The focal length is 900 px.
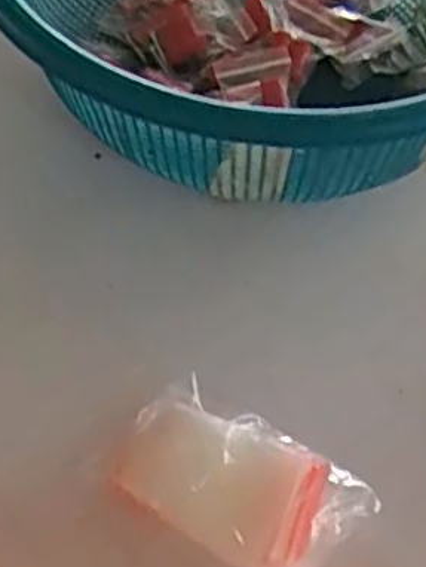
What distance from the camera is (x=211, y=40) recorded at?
498 mm

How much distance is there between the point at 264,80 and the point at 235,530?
0.737 feet

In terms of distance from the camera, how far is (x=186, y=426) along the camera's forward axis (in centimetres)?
37.5

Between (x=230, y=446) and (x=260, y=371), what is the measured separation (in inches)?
2.68

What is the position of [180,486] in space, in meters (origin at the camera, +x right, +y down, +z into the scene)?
(-0.013, 0.080, 0.360)

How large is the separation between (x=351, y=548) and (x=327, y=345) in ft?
0.335

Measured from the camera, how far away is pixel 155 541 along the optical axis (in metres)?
0.352

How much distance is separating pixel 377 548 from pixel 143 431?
0.106 meters

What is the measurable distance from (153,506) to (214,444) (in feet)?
0.112

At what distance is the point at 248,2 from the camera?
0.523m

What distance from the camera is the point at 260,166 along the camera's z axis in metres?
0.392

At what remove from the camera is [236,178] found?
1.304ft

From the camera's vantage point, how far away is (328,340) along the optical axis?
0.430 m

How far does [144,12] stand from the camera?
0.511 meters

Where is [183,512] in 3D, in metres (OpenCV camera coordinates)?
(-0.011, 0.089, 0.357)

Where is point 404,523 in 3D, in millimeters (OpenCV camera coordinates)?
(78, 98, 368)

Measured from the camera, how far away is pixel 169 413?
1.247 feet
